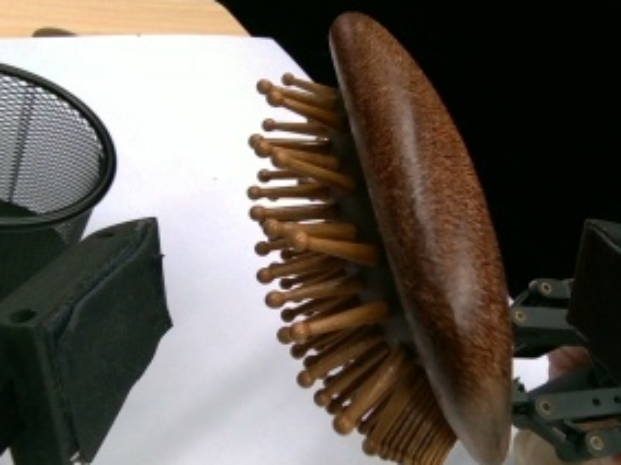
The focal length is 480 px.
I'm trying to figure out if pixel <586, 448> or pixel <516, 360> is closer to the camera. Which? -> pixel <586, 448>
Looking from the camera, how much further away is pixel <290, 448> than pixel <51, 349>? -> 22.3 centimetres
How far does pixel <154, 176> lie from the point of view of this shot? -> 36.1 centimetres
Looking at this photo, would you say pixel <29, 411> is nearer to the camera than pixel <200, 222>? Reply YES or NO. -> YES
How far do you reckon pixel <516, 360> is from pixel <154, 176>? -> 37.5 centimetres
